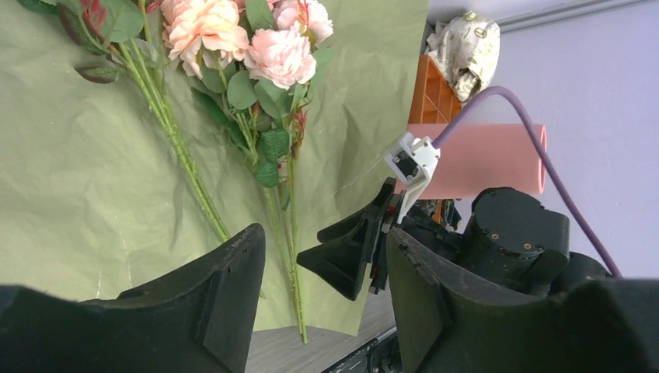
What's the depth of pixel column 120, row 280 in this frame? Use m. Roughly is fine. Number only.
0.28
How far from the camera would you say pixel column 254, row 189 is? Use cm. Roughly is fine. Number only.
40
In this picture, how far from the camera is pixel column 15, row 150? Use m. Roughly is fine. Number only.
0.23
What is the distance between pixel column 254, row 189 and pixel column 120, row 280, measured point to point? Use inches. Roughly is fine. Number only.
7
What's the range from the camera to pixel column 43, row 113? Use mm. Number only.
240
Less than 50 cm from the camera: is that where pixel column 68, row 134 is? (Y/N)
Y
